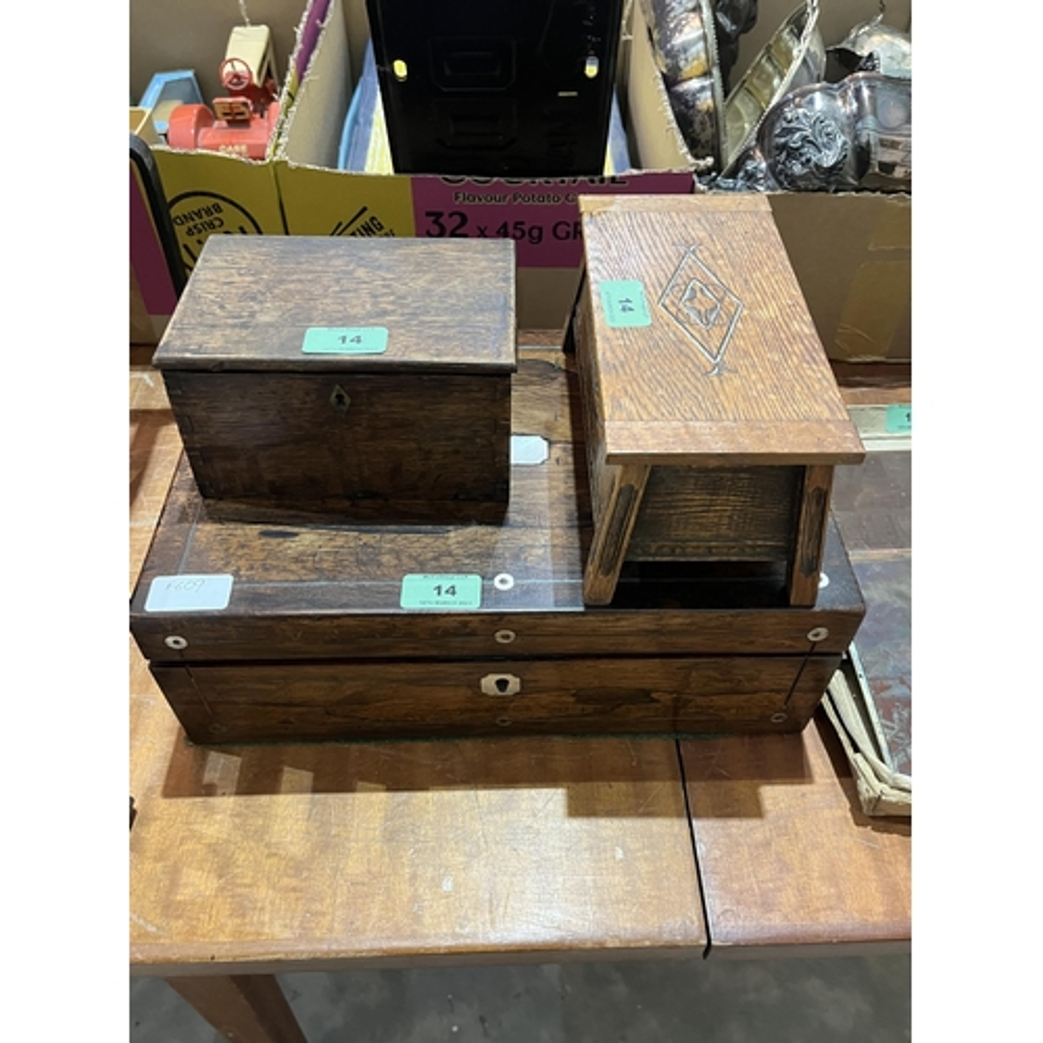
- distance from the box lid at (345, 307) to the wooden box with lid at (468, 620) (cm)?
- 18.8cm
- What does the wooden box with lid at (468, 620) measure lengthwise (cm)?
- 41.8cm
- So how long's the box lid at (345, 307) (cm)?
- 18.9cm
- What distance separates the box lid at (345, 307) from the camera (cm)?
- 70.8cm
